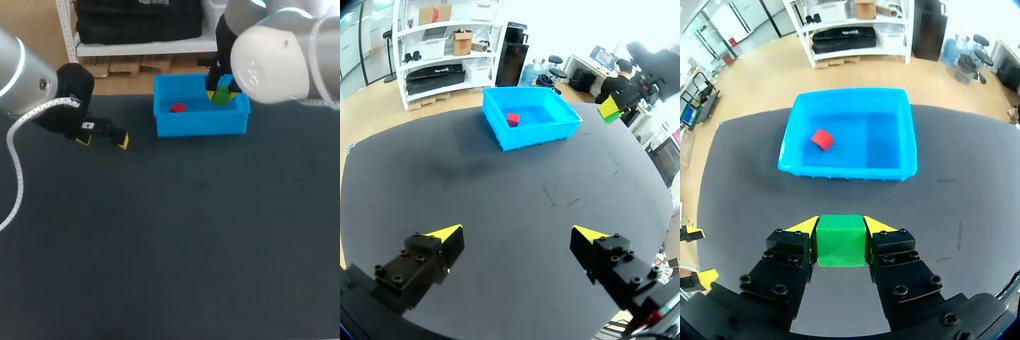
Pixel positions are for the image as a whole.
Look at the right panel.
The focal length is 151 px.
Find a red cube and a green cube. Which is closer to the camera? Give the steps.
Red cube: pixel (822, 139), depth: about 28.7 cm
Green cube: pixel (841, 244), depth: about 8.9 cm
Comparison: 8.9 < 28.7
Closer to the camera: green cube
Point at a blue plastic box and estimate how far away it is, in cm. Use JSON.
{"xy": [848, 170], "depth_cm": 21.9}
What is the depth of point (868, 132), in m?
0.307
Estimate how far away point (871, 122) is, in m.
0.313
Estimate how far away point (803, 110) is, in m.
0.308
